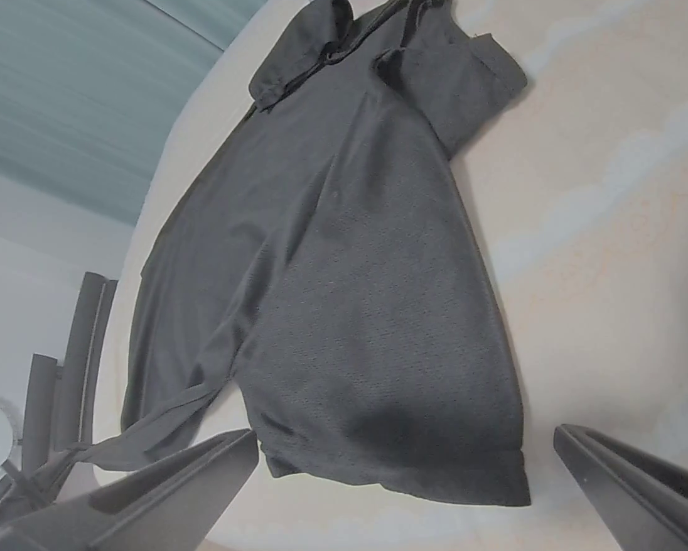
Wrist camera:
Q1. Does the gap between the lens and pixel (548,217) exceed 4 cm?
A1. Yes.

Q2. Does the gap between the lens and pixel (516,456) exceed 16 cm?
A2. No.

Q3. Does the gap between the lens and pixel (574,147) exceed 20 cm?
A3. No.

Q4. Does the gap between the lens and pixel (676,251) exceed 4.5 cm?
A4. Yes.

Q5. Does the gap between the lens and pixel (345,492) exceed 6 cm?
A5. Yes.

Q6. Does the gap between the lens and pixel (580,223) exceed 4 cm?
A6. Yes.

